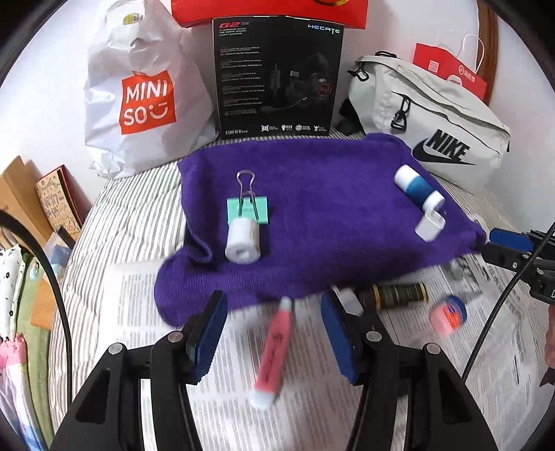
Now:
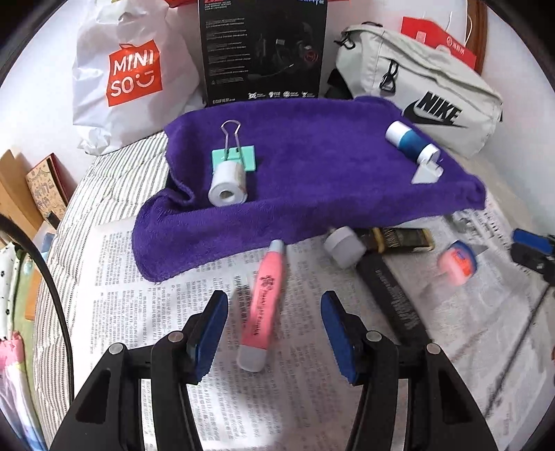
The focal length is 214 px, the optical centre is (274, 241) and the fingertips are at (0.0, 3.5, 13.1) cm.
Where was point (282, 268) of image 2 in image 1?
[290, 325]
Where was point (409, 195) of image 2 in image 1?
[413, 248]
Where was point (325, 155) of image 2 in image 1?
[335, 203]
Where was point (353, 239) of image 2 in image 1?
[354, 303]
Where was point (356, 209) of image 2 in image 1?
[361, 265]
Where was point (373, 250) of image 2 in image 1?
[371, 309]
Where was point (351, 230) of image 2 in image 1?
[353, 293]
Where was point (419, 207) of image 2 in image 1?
[419, 262]
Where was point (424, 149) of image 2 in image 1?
[429, 195]
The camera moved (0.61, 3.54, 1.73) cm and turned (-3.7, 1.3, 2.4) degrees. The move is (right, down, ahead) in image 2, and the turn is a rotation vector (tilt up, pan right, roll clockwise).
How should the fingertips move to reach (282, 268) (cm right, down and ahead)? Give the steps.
Same point in image 1: (290, 325)
Lens distortion: too large to triangulate
Estimated depth: about 13.9 cm
Right of the camera = (x - centre x) * depth / focal length = (282 - 274) * 13.9 / 214 = 0.5 cm
Down from the camera = (y - centre y) * depth / focal length = (268 - 241) * 13.9 / 214 = 1.8 cm
Offset = (right, down, depth) - fingertips = (0.5, 1.8, 13.9) - (0.0, 3.5, 13.1) = (0.5, -1.7, 0.8) cm
Between the fingers? maybe
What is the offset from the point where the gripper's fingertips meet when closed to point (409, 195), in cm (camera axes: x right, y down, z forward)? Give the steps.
Same point in image 1: (413, 248)
Lens distortion: too large to triangulate
Estimated depth: about 14.9 cm
Right of the camera: about 11.3 cm
Down from the camera: about -3.8 cm
Offset = (right, down, depth) - fingertips = (11.3, -3.8, 14.9) - (0.0, 3.5, 13.1) = (11.3, -7.3, 1.8) cm
Between the fingers? no
